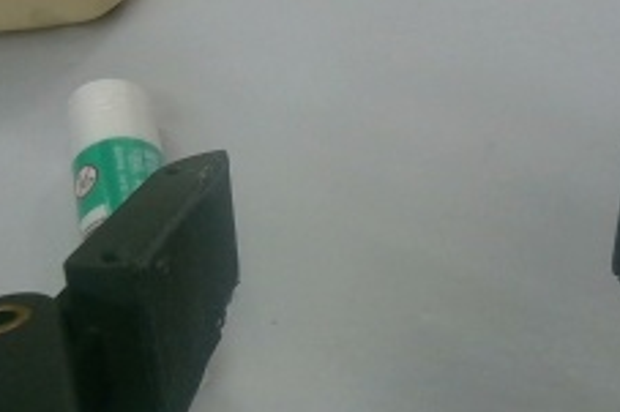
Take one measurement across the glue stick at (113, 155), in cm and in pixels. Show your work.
True span ≈ 2.2 cm
Edge pixels: (74, 160), (158, 151)
Span in the image = √((158 - 74)² + (160 - 151)²) = 84 px
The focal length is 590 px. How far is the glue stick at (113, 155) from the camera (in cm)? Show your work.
Distance = focal length × true span / span in the image = 590 × 2.2 / 84 = 15.5 cm
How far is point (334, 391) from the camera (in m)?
0.148
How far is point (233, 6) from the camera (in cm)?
22.7
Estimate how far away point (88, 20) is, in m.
0.231
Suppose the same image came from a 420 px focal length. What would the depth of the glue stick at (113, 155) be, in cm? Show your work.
Distance = focal length × true span / span in the image = 420 × 2.2 / 84 = 11.0 cm
